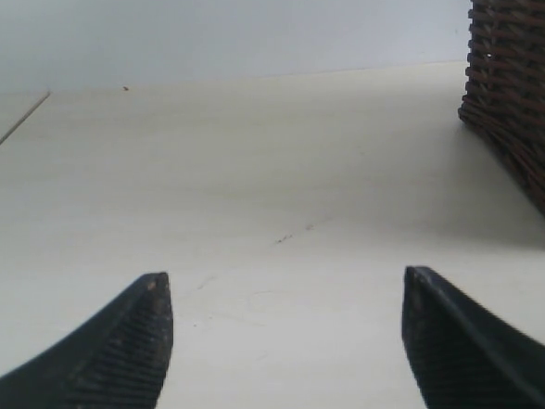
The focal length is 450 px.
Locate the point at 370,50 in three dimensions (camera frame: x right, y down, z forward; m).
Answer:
(0.141, -0.222, 0.648)

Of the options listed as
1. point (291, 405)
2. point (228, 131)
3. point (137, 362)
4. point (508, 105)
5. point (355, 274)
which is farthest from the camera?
point (228, 131)

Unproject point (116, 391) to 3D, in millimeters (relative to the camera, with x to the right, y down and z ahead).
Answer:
(-29, 34, 88)

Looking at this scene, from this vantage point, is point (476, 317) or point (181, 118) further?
point (181, 118)

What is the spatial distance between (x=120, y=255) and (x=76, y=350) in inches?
12.75

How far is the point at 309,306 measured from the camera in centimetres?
32.8

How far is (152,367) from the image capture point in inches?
4.19

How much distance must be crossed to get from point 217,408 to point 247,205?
0.635ft

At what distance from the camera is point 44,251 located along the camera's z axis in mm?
405

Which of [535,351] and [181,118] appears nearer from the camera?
[535,351]

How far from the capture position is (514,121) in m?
0.41

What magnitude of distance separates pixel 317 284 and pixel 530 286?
0.485 feet

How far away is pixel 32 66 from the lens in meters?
0.68

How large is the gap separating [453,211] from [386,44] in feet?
1.13

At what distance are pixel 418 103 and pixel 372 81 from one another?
9.2 cm

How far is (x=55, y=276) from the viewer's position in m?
0.38

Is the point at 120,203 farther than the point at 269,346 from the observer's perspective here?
Yes

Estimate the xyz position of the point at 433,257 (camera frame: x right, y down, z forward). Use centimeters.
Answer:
(12.4, 4.0, 35.3)

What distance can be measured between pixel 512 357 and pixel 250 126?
500 mm

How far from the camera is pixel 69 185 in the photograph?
0.49 metres

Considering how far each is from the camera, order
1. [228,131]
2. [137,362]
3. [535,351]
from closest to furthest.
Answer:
[535,351] → [137,362] → [228,131]

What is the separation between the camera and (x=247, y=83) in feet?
2.18

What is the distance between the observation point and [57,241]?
1.357 feet
